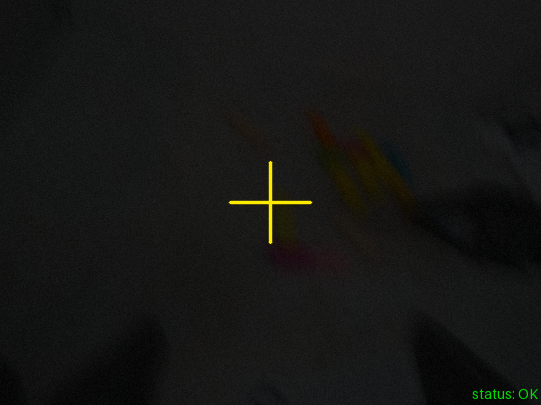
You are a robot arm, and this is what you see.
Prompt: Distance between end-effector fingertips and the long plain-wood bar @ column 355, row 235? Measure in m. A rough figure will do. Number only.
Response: 0.35

